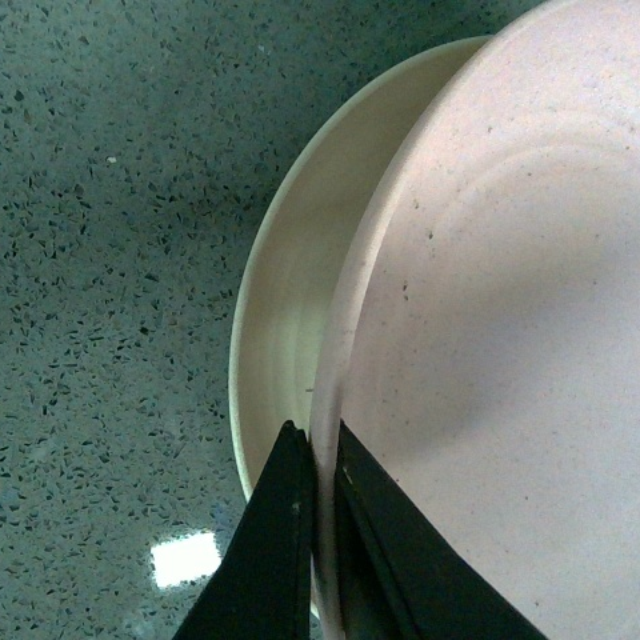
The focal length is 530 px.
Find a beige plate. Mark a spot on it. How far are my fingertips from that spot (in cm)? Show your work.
Where the fingertips would meet: at (305, 440), depth ≈ 10.2 cm
Beige plate: at (280, 306), depth ≈ 16.4 cm
Ahead = object depth - fingertip depth = 16.4 - 10.2 = 6.2 cm
Right of the fingertips ≈ -0.2 cm
Down from the fingertips ≈ -2.8 cm
Total distance = √(ahead² + right² + down²) = √(6.2² + (-0.2)² + (-2.8)²) = 6.8 cm
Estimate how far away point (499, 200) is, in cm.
13.8
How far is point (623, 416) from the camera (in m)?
0.159
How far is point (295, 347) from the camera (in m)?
0.172
